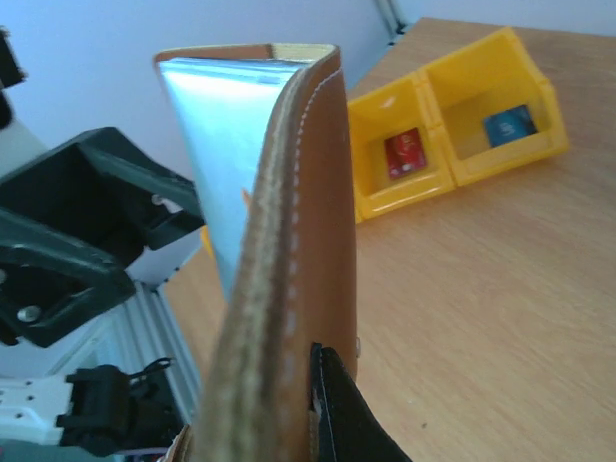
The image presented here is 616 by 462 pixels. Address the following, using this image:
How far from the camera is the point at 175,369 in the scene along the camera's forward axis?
23.22 inches

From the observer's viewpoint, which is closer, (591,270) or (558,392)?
(558,392)

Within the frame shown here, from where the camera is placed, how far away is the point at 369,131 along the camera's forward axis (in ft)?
1.995

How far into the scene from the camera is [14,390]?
0.408 metres

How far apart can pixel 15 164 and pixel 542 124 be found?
503 millimetres

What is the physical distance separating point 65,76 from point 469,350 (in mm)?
629

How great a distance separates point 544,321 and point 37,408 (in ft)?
1.709

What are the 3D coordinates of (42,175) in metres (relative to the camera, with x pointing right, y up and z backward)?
(-0.121, 0.025, -0.175)

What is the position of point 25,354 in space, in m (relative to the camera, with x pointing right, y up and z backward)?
(-0.517, -0.226, -0.704)

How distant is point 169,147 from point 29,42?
23.5cm

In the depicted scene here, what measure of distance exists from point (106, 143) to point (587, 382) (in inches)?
15.80

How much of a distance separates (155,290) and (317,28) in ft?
1.901

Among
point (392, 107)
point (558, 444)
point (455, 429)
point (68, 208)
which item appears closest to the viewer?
point (68, 208)

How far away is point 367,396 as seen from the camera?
1.387 ft

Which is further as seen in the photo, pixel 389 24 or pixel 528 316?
pixel 389 24

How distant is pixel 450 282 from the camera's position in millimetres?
441

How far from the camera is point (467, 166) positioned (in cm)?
45.8

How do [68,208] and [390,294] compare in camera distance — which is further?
[390,294]

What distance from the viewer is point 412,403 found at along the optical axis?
396 mm

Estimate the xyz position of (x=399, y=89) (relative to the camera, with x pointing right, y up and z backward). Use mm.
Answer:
(128, 198, -550)

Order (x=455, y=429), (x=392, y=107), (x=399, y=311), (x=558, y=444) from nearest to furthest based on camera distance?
(x=558, y=444) → (x=455, y=429) → (x=399, y=311) → (x=392, y=107)

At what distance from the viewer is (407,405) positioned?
39.8cm

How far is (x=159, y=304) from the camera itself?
0.705m
